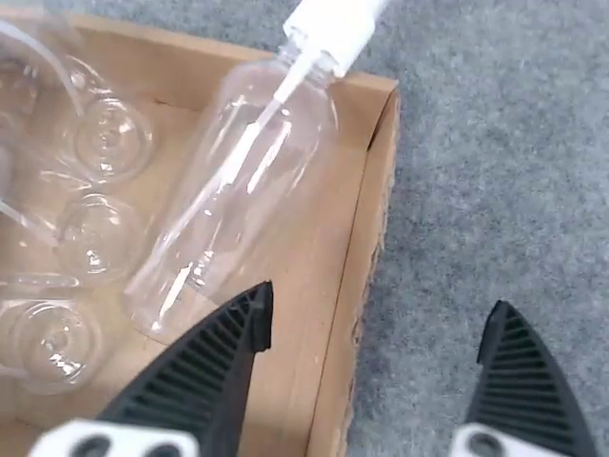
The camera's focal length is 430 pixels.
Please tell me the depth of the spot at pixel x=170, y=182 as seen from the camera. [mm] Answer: 195 millimetres.
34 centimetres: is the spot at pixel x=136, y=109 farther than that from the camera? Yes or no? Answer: No.
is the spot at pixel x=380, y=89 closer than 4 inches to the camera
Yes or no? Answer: No.
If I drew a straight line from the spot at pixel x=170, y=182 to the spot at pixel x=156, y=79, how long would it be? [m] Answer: 0.044 metres.
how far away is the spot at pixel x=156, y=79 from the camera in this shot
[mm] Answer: 180 millimetres.
